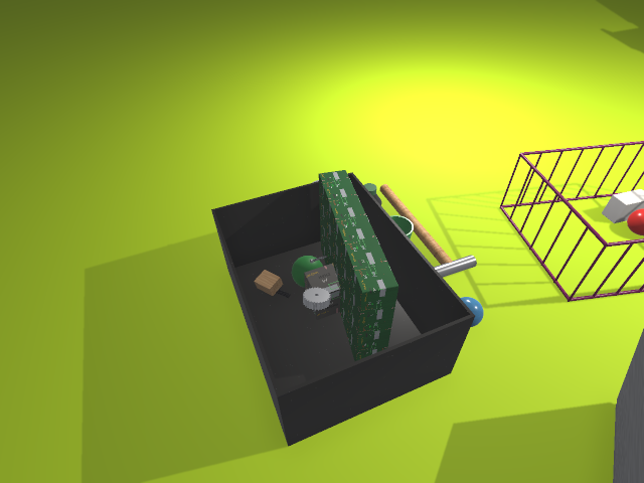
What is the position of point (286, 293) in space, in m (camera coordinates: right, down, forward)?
(-0.073, 0.105, 0.802)

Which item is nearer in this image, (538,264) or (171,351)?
(171,351)

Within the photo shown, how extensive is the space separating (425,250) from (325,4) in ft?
7.100

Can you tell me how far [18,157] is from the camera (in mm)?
1228

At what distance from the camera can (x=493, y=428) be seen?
61.9 cm

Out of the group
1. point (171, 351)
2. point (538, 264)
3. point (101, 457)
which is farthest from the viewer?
point (538, 264)

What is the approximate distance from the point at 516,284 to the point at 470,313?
31.9cm

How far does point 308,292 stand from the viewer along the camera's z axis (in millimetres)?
694

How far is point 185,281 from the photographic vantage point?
0.850 meters

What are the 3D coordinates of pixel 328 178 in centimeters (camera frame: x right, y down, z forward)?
(1.2, -12.0, 75.2)

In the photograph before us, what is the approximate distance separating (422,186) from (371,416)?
646mm

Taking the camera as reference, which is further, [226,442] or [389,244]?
[389,244]

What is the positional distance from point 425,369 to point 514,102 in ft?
3.939

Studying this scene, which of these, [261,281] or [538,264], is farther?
[538,264]

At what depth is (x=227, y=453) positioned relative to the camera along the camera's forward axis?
600mm

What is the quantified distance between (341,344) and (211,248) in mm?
393

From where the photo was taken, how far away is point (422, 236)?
2.971 ft

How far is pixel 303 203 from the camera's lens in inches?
32.70

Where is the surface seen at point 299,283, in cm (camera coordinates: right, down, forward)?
(-4.6, 8.4, 79.5)

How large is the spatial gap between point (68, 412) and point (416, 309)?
61.7 cm

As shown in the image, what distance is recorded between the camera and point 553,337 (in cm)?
73.3

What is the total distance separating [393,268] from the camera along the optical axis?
0.768 m

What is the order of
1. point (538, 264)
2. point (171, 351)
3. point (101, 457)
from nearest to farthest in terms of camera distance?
point (101, 457), point (171, 351), point (538, 264)
